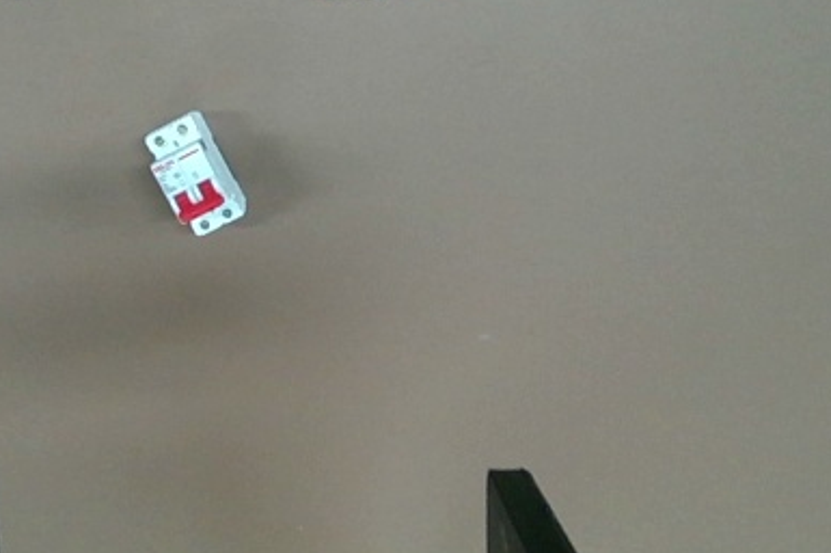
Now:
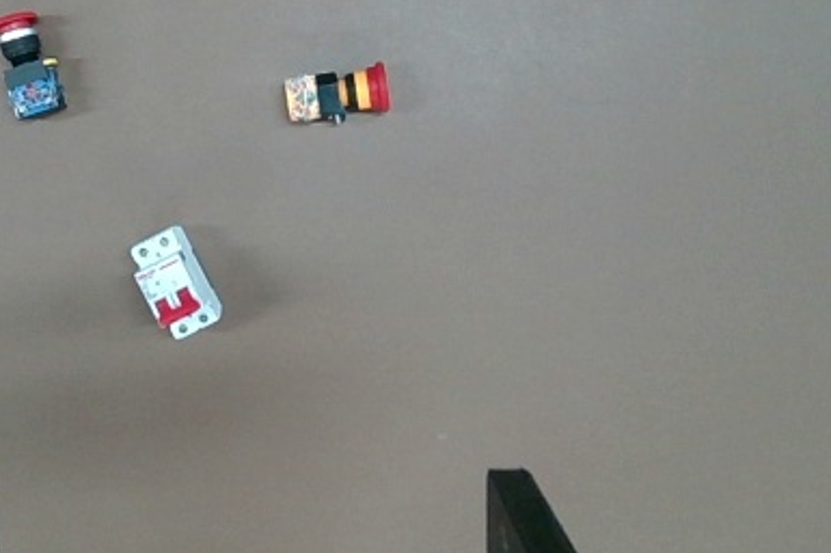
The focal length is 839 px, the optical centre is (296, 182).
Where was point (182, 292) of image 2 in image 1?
[203, 185]
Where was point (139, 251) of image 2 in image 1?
[154, 140]
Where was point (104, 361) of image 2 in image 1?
[119, 259]
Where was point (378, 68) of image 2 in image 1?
out of view
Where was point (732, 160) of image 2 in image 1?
[820, 36]
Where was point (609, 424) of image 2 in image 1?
[664, 324]
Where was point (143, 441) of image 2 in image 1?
[163, 343]
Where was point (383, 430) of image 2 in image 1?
[420, 331]
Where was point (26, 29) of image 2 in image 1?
out of view
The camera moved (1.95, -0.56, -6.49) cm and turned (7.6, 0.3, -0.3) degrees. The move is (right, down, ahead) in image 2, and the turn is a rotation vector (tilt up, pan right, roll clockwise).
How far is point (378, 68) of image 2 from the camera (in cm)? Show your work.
Match in image 1: out of view, so can't triangulate
Depth by eye ~ 62.4 cm
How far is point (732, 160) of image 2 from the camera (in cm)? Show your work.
Match in image 1: (820, 36)
Lens distortion: small
With the camera's turn undone = (820, 36) rotated by (-7.6, -0.3, 0.3) degrees = (807, 152)
Parallax in x = 807 - 732 = 75 px
Pixels from centre = 807 - 296 = 511 px
Depth = (focal length * move right - pixels from centre * move ahead) / parallax = (839 * 1.95 - 511 * (-6.49)) / 75 = (1636.05 - (-3316.39)) / 75 = 4952.44 / 75 = 66.0 cm
